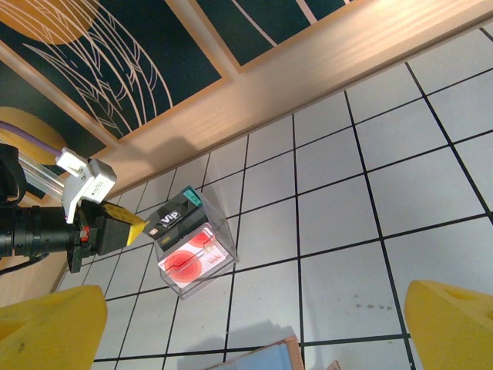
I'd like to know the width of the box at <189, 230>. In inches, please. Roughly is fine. 5 inches
